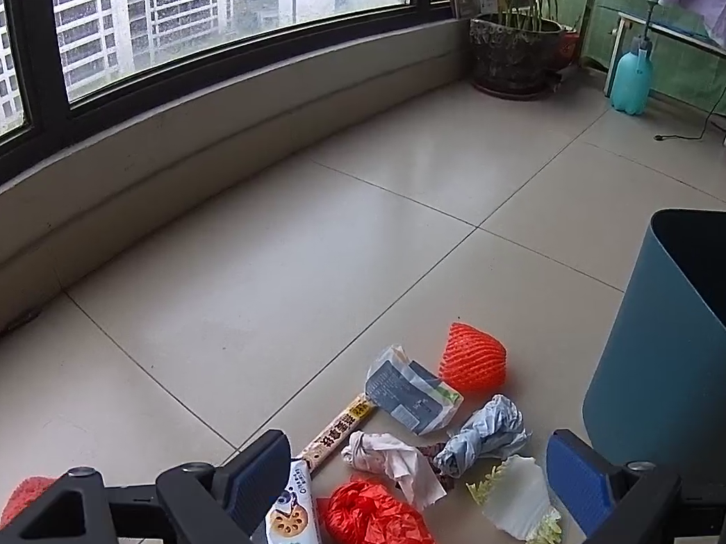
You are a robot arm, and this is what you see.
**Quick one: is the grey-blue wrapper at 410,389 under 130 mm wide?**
yep

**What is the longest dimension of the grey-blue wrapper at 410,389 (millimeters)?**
Measured end to end, the grey-blue wrapper at 410,389 is approximately 116 mm.

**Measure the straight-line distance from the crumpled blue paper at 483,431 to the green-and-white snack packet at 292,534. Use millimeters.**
The segment joining the crumpled blue paper and the green-and-white snack packet has a length of 246 mm.

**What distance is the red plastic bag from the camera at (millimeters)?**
Looking through the camera, the red plastic bag is about 477 mm away.

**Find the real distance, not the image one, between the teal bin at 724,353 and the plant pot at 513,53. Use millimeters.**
The 3D distance between the teal bin and the plant pot comes to 1324 mm.

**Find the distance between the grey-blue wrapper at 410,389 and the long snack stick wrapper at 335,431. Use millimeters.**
The 3D distance between the grey-blue wrapper at 410,389 and the long snack stick wrapper at 335,431 comes to 103 mm.

